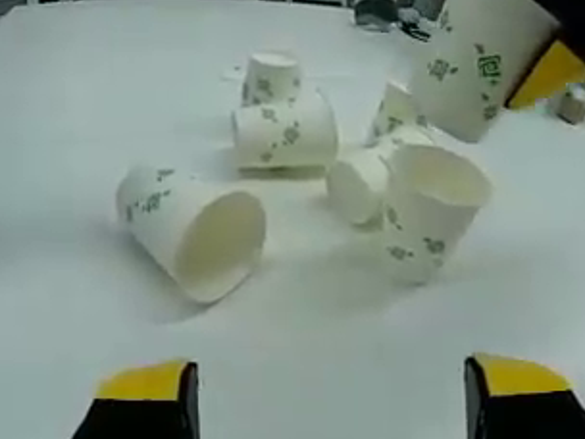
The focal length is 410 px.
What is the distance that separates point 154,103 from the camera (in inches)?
17.89

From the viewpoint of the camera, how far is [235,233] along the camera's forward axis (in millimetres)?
251

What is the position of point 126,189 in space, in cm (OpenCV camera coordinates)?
(-11.3, -1.8, 25.9)

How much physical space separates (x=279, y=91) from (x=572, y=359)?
34.9 centimetres

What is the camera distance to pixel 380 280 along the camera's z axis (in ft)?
0.95

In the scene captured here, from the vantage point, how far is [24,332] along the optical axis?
7.97 inches

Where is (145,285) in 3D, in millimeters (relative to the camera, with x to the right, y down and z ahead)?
(-96, 44, 252)

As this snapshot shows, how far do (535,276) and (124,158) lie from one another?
38.8 cm

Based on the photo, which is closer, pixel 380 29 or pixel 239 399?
pixel 239 399

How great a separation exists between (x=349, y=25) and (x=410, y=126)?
71.2cm

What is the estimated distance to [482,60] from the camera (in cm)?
17.9

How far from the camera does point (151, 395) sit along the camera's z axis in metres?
0.09

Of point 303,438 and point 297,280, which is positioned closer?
point 303,438

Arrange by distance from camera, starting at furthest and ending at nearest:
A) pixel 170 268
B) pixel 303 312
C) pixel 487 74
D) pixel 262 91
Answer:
pixel 262 91 → pixel 303 312 → pixel 170 268 → pixel 487 74

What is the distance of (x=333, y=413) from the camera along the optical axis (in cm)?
20.4

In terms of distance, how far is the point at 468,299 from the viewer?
283 millimetres

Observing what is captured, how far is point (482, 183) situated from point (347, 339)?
14.1 centimetres

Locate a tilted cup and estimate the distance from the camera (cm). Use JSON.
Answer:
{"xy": [480, 51], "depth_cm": 17.7}
